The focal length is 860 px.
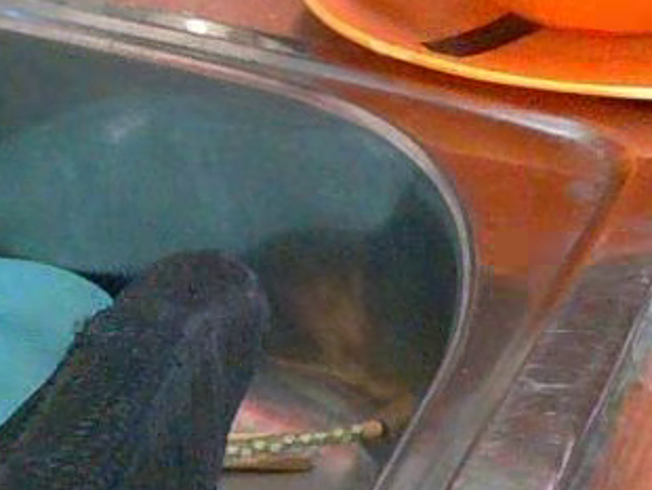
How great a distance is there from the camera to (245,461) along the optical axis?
343 millimetres

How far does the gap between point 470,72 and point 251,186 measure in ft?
0.325

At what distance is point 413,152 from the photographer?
250 mm

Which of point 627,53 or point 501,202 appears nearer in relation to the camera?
point 501,202

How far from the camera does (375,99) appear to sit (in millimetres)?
271

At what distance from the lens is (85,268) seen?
41.5 cm

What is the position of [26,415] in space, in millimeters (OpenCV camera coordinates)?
(-25, 14, 73)

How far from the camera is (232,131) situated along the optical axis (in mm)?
308

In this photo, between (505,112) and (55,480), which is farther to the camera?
(505,112)

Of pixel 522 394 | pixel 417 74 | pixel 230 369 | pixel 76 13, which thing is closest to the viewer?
pixel 230 369

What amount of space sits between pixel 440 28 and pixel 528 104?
0.057 meters

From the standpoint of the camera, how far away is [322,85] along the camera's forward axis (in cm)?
28.1

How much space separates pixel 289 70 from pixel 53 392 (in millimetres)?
228

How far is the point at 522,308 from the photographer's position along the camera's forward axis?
0.619ft

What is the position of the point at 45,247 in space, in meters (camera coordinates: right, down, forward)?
(-0.134, 0.002, 0.417)

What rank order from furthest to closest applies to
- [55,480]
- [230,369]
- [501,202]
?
[501,202] > [230,369] > [55,480]

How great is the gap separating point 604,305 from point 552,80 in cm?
8.6

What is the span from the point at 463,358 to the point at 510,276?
2.9cm

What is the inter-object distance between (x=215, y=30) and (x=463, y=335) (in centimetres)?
18.3

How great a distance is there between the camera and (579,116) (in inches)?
9.73

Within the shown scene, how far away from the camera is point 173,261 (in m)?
0.099

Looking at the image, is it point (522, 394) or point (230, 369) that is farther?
point (522, 394)

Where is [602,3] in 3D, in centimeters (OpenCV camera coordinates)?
(8.8, -7.7, 26.1)
